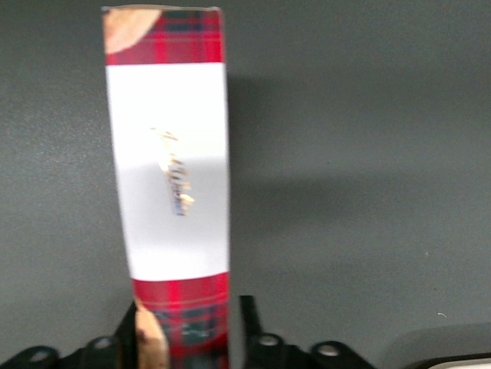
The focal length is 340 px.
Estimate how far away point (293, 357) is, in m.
0.113
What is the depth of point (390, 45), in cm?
19.9
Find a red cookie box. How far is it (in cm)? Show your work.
Pixel: (170, 205)
Edges: (120, 208), (229, 201)
Size in the image = √((229 - 120)² + (208 - 201)²) = 109 px
Physical size ≈ 3.8 cm
Distance = focal length · physical size / size in the image = 340 · 3.8 / 109 = 11.9 cm
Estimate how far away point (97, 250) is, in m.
0.200
